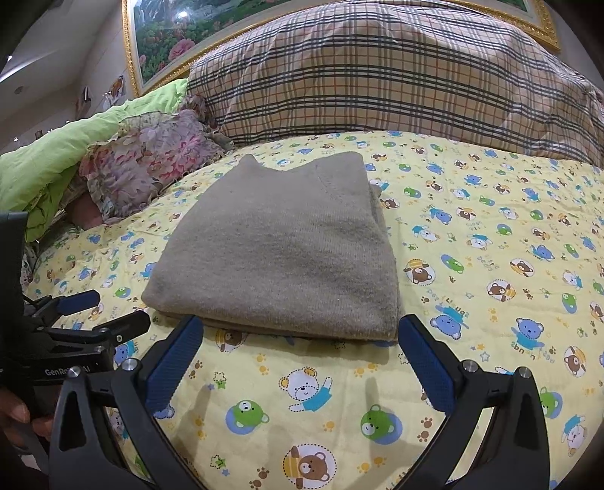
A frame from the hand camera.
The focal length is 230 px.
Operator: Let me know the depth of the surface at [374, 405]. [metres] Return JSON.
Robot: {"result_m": 0.116}
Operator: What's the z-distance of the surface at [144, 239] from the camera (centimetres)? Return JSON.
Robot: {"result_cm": 35.2}
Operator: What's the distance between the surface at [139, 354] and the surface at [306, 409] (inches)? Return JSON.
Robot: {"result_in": 6.2}
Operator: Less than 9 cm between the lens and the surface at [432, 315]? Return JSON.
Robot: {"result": false}
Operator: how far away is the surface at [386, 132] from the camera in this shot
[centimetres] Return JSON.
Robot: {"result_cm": 44.2}
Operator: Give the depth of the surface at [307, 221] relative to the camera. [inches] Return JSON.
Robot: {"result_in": 7.4}
